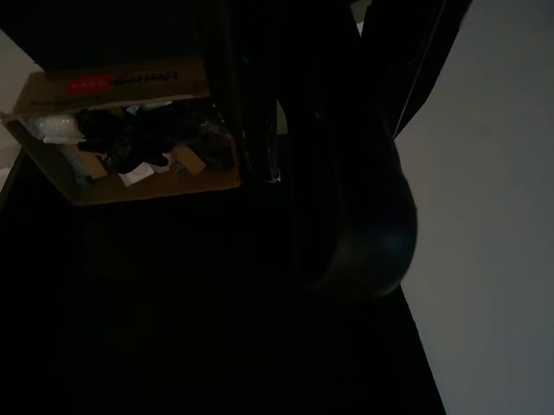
Input: How far does the camera sit from the spot at pixel (x=446, y=336) (cm)? Use a full sentence.
Output: The z-distance from the camera to the spot at pixel (x=446, y=336) is 36.9 centimetres.
Input: So how far away from us is the spot at pixel (x=512, y=291) in this picture (cm)? Use a full sentence.
Output: The spot at pixel (x=512, y=291) appears at a camera distance of 37.5 centimetres.
Input: How far does the camera sit from the spot at pixel (x=479, y=179) (cm)? Use a full sentence.
Output: The picture puts the spot at pixel (x=479, y=179) at a depth of 45.6 centimetres.
Input: Depth to the spot at pixel (x=488, y=285), please. [cm] Use a full sentence.
Output: The z-distance from the camera to the spot at pixel (x=488, y=285) is 38.4 centimetres.
